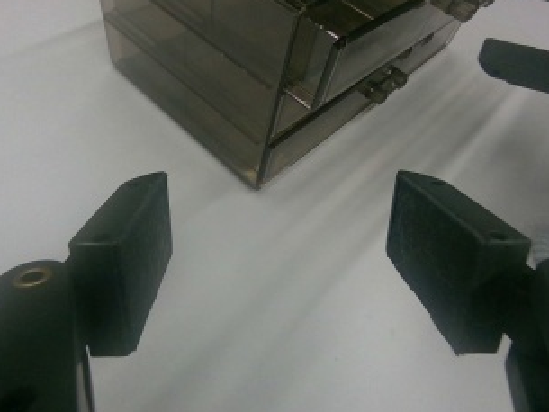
What distance is the drawer box near [261, 126] from the camera at?
Answer:
179 mm
Roughly how far is the drawer box near [261, 126] from the spot at [519, 128] in the actual scene?
Answer:
217 mm
I want to know how far the spot at [519, 128] is from the camera.
Answer:
292 mm
What is the depth value of the spot at [438, 152]?
Answer:
262 mm
Who's farther from the camera here, the spot at [510, 98] or the spot at [218, 143]?
Answer:
The spot at [510, 98]
